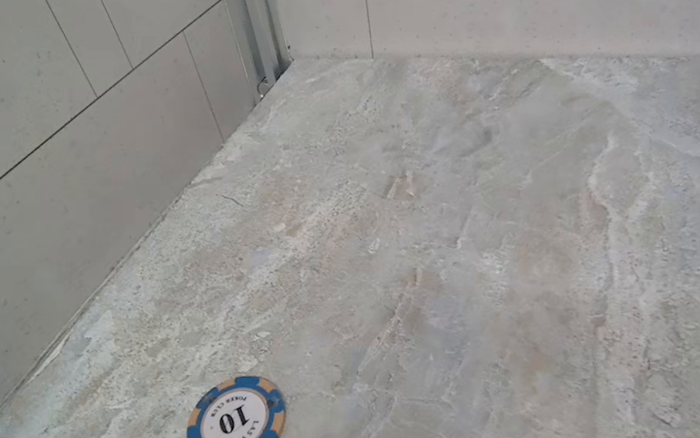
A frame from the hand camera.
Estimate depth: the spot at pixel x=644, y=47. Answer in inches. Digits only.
14.2
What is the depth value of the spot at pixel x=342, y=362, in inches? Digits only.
8.4
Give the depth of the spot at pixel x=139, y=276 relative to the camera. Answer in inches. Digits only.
11.3
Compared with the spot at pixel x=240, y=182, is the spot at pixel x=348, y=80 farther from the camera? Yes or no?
Yes.
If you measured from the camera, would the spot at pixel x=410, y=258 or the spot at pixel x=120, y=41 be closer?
spot at pixel x=410, y=258
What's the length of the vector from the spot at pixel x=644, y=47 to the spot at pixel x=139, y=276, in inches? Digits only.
13.7
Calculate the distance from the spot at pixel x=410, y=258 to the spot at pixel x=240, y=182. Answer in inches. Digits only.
5.4
